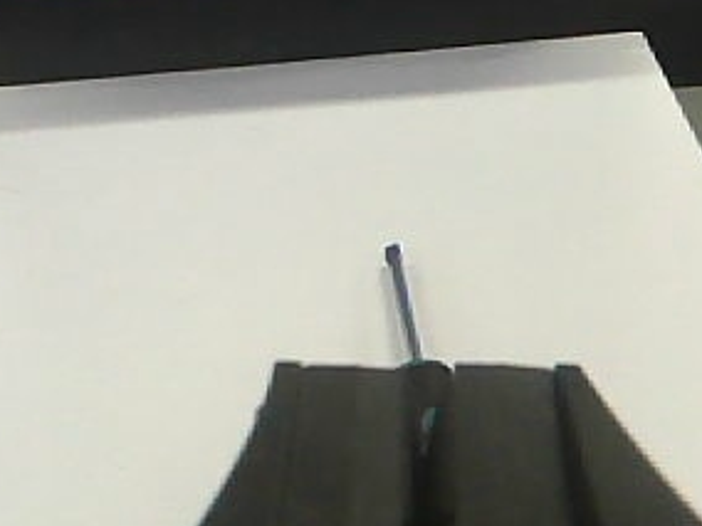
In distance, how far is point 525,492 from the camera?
9.9cm

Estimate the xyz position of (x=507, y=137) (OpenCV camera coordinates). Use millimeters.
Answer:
(79, -64, 616)

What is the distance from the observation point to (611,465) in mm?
101

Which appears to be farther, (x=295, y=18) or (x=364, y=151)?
(x=295, y=18)

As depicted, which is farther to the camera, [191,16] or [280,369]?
[191,16]

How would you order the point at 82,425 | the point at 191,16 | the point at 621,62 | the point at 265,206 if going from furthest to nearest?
the point at 191,16 → the point at 621,62 → the point at 265,206 → the point at 82,425

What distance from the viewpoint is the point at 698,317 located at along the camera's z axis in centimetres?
47.1

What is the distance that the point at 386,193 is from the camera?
0.583m

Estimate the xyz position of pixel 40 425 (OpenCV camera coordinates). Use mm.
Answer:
(-112, 58, 467)

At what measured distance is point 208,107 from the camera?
0.688 m

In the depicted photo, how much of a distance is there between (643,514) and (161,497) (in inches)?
13.69

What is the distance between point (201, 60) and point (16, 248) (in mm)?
202

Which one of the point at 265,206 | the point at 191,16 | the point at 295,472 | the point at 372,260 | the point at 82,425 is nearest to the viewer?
the point at 295,472

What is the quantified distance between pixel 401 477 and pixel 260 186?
511 mm

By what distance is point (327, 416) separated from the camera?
0.352 ft

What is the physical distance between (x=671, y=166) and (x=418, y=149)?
0.126 metres

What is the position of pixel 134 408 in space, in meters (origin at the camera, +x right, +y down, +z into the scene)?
(-0.079, 0.053, 0.469)

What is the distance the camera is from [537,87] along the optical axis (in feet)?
2.166

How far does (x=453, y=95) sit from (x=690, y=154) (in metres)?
0.143

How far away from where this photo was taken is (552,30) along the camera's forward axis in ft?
2.341

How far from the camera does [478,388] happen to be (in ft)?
0.360

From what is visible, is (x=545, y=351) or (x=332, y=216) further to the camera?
(x=332, y=216)

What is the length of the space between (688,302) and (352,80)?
28.3 cm
